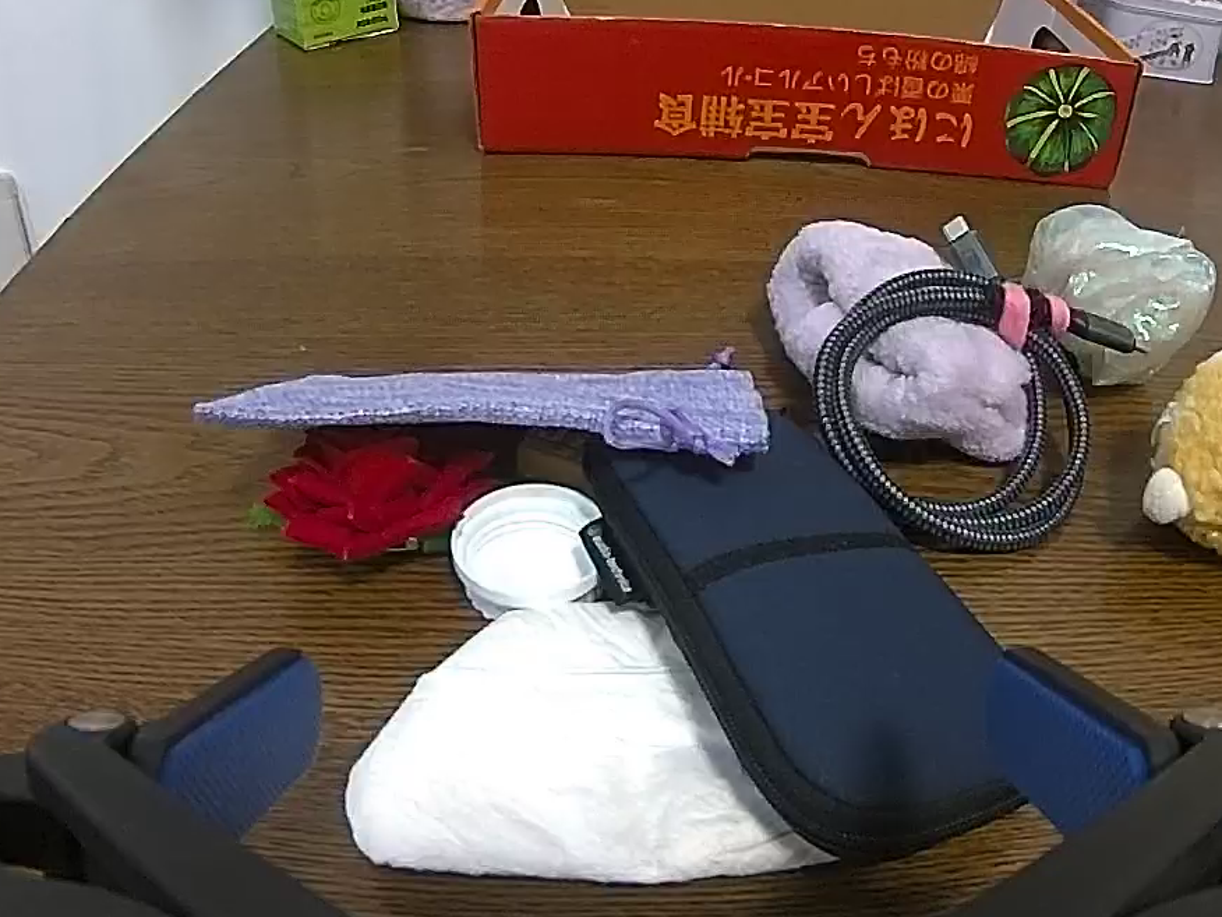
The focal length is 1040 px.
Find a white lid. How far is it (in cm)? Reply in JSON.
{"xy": [516, 550], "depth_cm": 25.5}
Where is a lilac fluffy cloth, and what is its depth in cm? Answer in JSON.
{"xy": [935, 380], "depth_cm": 28.6}
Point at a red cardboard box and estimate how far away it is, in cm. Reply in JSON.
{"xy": [887, 59], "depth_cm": 45.7}
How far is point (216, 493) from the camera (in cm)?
29.3
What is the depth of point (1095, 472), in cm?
31.1
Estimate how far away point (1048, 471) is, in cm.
30.9
